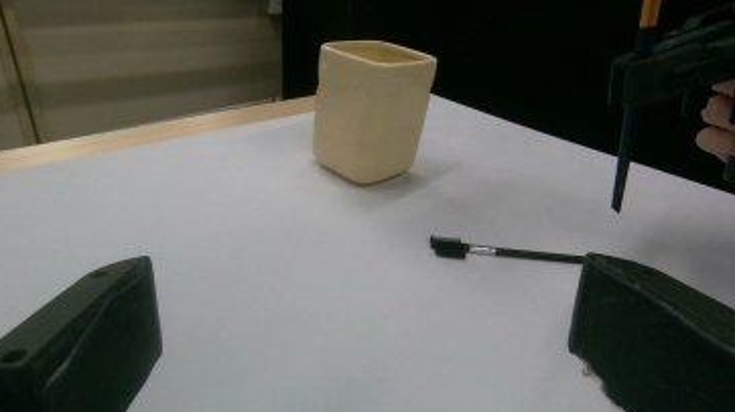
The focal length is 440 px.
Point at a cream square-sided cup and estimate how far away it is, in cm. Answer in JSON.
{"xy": [372, 112], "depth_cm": 36.2}
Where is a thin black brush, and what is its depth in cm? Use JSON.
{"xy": [502, 248], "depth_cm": 33.7}
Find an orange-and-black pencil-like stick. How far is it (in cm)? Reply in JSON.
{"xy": [628, 132], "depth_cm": 25.9}
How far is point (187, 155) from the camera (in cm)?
42.7
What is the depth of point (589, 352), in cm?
7.8
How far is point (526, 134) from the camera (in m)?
0.580
